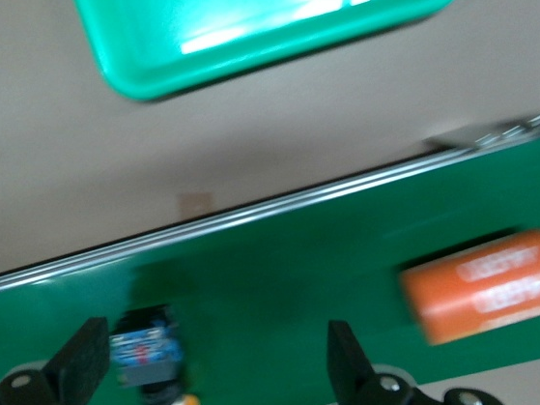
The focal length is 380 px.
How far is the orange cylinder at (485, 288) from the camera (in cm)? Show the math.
Real size ≈ 4.5 cm
Edges: (474, 249), (497, 327)
Apparent size = √((497 − 474)² + (327 − 249)²) = 81 px
Depth = focal length × real size / apparent size = 380 × 4.5 / 81 = 21.1 cm
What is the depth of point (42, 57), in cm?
28.0
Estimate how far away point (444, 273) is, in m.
0.221
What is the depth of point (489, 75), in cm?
27.0
